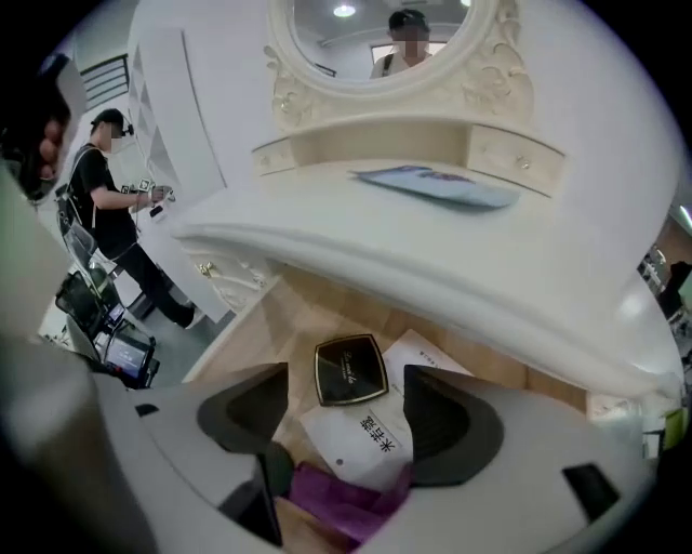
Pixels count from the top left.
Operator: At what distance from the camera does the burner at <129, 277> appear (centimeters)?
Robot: No burner in view, so I can't say.
Operator: At which pixel can you see a black square makeup compact, and how far away, in centimeters?
Robot: <351, 371>, 14.2 centimeters
Operator: Which of these two is further from the camera: the surface at <377, 318>, the surface at <423, 174>?
Robot: the surface at <377, 318>
Operator: Find the open wooden drawer. Give the pixel, then the depth in centimeters.
Robot: <265, 330>, 15.1 centimeters
